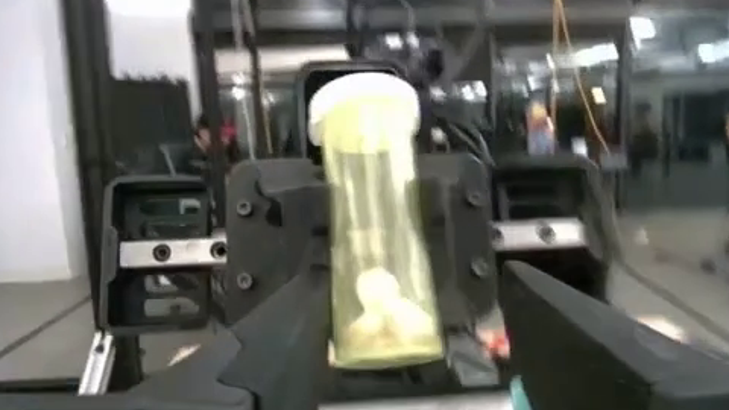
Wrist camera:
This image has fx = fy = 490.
[request] The spot at pixel (x=20, y=220) — depth? Report lengths in feet.
[reply] 12.0
[request] Tell me the distance between the camera and the spot at pixel (x=685, y=148). Report lengths in feet.
[reply] 13.7
[request] is the spot at pixel (x=533, y=193) closer than 2 ft to the camera
[reply] Yes.
